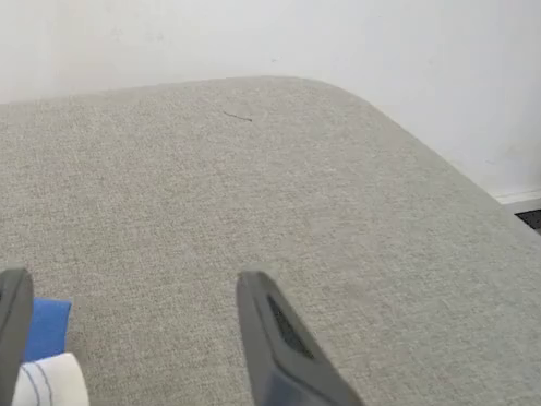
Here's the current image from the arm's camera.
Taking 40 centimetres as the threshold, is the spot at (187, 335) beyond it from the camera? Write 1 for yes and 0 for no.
0
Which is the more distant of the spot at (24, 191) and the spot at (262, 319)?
the spot at (24, 191)
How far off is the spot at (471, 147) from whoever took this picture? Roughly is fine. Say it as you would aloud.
seventy-four centimetres
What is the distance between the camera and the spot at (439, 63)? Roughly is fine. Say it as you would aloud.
sixty-four centimetres
